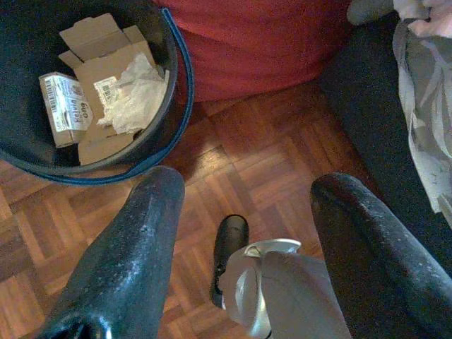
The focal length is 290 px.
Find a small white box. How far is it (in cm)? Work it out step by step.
Location: (66, 107)
Edges: (59, 73), (77, 143)
Apparent span = sqrt((77 - 59)^2 + (143 - 73)^2) = 72 px
Physical span: about 12.5 cm
Distance = focal length * physical span / apparent span = 290 * 12.5 / 72 = 50.3 cm
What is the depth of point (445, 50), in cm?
34.2
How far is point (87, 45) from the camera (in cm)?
49.5
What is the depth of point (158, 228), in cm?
6.7
